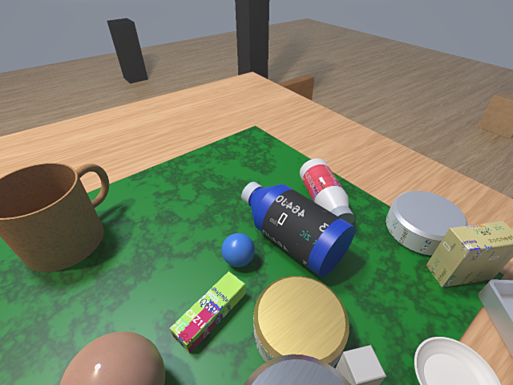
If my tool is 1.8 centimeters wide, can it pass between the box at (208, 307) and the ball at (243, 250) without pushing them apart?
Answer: no
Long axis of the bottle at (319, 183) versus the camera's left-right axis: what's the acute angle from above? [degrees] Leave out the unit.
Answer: 78
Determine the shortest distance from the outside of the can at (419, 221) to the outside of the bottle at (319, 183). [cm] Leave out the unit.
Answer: 4.7
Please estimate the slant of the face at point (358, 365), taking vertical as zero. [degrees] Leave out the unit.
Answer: 90
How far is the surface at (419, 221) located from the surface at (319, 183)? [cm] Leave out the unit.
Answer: 12.6
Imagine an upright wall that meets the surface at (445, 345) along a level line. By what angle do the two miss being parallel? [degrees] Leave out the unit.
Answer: 43
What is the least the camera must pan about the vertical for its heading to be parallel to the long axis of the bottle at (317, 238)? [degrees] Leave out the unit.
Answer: 44
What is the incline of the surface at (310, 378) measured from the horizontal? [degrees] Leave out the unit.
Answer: 0
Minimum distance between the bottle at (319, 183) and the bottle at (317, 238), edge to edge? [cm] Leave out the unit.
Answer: 0.8
